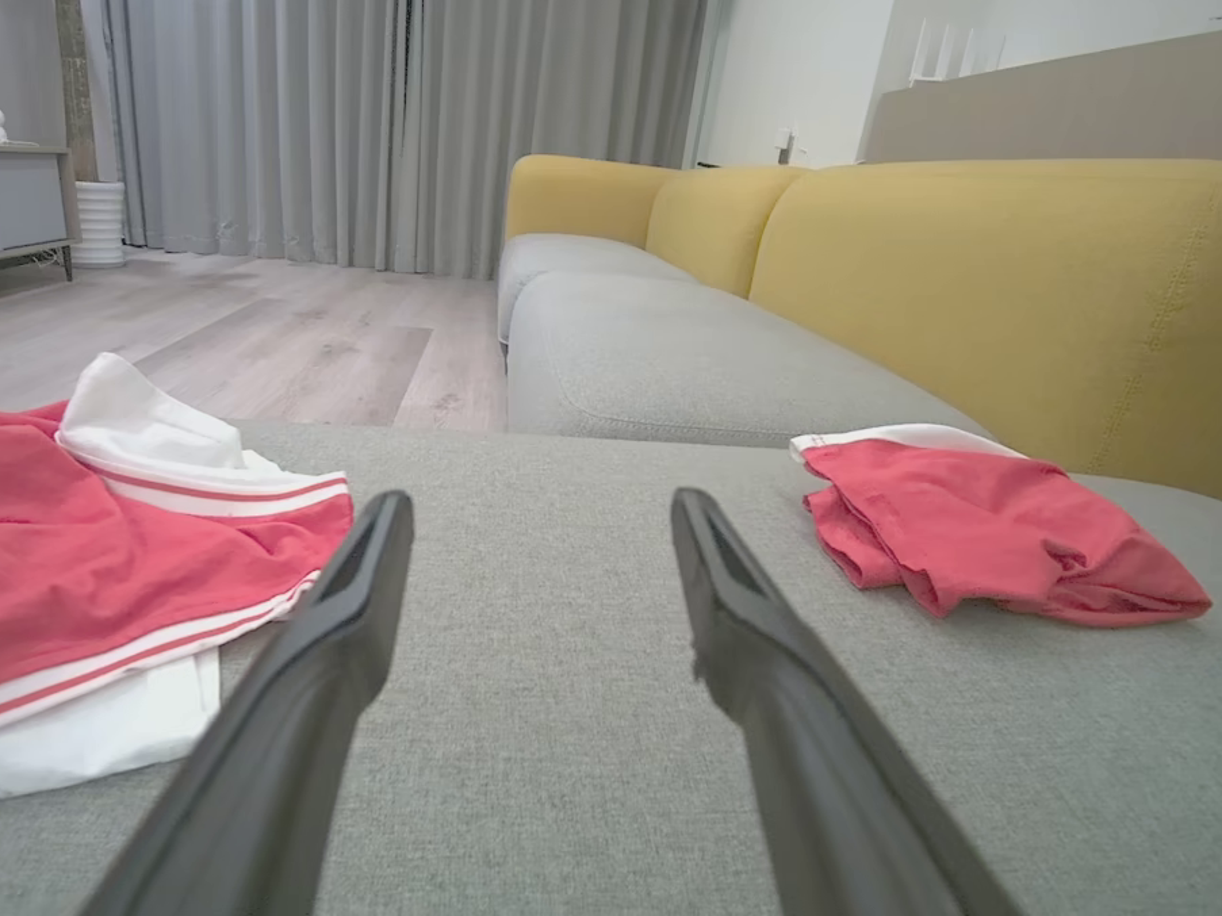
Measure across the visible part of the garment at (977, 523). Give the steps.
Actual size ≈ 16.9 cm
Endpoints: (811, 513), (1151, 534)
Size in the image = √((1151 − 811)² + (534 − 513)²) = 341 px
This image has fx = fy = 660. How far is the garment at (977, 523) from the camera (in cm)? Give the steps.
Depth = focal length × actual size ÷ size in the image = 660 × 16.9 ÷ 341 = 32.7 cm
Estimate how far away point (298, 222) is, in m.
3.57
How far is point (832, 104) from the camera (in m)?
1.96
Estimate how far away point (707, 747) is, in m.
0.23
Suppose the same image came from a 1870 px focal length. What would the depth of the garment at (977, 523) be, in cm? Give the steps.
Depth = focal length × actual size ÷ size in the image = 1870 × 16.9 ÷ 341 = 92.7 cm
